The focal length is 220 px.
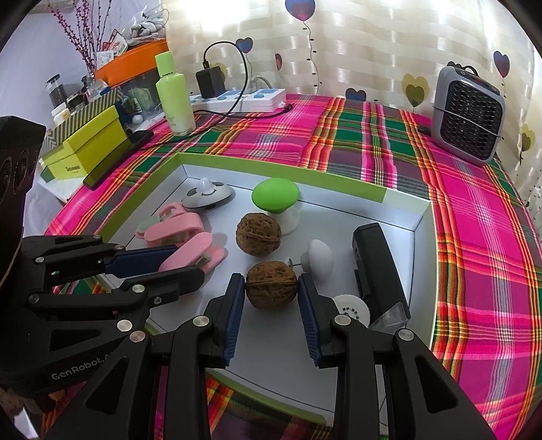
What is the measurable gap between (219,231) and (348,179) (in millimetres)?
108

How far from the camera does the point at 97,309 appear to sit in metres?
0.066

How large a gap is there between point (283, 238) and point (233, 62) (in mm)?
508

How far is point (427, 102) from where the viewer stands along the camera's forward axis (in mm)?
309

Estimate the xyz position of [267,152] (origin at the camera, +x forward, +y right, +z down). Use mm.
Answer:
(242, -4, -79)

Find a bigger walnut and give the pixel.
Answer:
(258, 236)

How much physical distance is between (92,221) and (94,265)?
164mm

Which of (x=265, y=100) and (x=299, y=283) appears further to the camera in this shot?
(x=265, y=100)

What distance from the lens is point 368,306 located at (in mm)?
98

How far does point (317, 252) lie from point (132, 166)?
313 millimetres

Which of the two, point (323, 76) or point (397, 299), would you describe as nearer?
point (397, 299)

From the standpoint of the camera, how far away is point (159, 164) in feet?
0.883

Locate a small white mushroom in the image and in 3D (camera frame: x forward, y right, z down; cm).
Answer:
(319, 259), at (11.9, 2.8, 2.2)

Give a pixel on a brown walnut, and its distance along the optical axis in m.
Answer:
[271, 288], 0.108 m

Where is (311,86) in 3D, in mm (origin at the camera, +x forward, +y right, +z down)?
(406, 90, -299)

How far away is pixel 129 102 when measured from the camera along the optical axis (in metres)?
0.426

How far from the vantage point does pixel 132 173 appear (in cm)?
26.6

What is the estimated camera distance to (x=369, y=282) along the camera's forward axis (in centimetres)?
10.2

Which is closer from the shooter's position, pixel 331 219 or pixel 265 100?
pixel 331 219

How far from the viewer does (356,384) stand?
44mm
